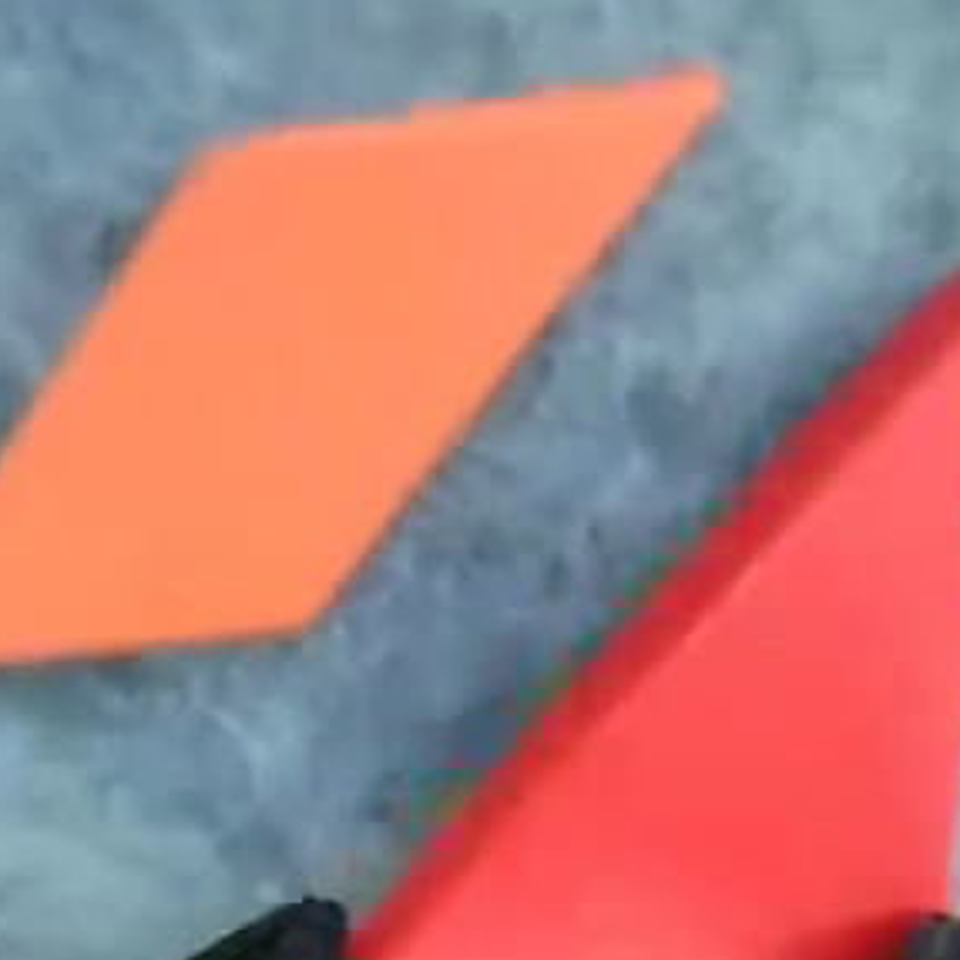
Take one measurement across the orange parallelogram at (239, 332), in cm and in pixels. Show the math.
Physical span ≈ 2.5 cm
Edge pixels: (133, 249), (423, 476)
Span in the image = sqrt((423 - 133)^2 + (476 - 249)^2) = 368 px
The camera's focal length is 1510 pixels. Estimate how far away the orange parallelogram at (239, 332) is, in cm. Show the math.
Distance from the camera = focal length * physical span / span in the image = 1510 * 2.5 / 368 = 10.3 cm
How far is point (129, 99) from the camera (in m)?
0.107
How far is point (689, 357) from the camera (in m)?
0.113
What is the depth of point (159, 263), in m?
0.103
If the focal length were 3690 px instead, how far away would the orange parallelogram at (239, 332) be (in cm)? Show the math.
Distance from the camera = focal length * physical span / span in the image = 3690 * 2.5 / 368 = 25.1 cm
